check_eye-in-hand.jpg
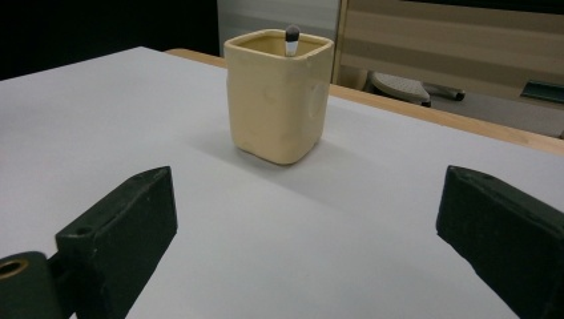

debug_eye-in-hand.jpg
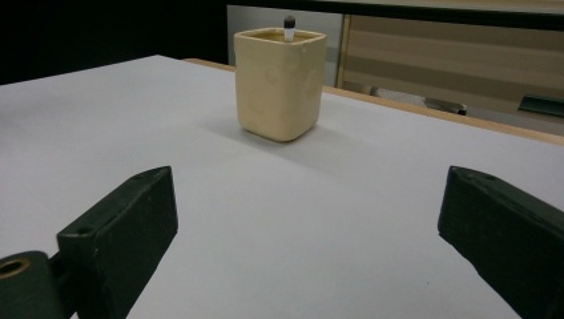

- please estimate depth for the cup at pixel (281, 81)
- About 11.2 in.
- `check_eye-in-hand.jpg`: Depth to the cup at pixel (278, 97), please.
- About 9.4 in.
